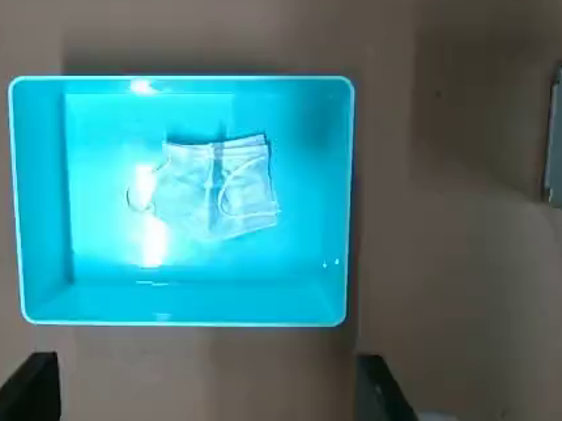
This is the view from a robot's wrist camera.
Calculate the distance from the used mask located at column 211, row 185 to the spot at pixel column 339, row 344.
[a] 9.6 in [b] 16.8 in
[a] 9.6 in
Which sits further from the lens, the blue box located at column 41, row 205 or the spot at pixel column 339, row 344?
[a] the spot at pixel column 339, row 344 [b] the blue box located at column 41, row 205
[a] the spot at pixel column 339, row 344
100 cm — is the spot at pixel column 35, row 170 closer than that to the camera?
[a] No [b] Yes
[b] Yes
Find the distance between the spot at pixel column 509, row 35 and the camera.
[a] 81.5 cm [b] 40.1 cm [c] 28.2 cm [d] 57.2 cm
[d] 57.2 cm
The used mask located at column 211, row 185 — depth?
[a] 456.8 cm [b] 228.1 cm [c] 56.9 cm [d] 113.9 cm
[c] 56.9 cm
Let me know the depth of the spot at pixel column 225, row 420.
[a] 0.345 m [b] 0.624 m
[b] 0.624 m
